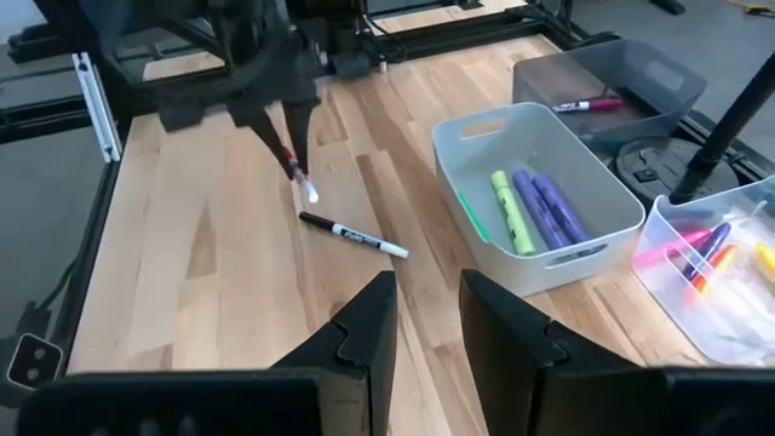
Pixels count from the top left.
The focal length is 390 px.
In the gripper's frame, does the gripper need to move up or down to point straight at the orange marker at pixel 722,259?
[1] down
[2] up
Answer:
1
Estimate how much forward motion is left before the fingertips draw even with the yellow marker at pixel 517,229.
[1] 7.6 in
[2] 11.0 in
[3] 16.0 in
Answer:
2
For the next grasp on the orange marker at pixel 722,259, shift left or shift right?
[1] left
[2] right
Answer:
2
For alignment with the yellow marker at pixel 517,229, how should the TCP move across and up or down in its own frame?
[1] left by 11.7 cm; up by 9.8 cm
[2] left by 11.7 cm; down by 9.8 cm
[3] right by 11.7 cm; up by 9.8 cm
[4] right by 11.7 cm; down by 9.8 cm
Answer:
4
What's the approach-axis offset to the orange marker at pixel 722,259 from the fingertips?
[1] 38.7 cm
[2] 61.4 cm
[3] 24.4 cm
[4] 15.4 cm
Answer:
3
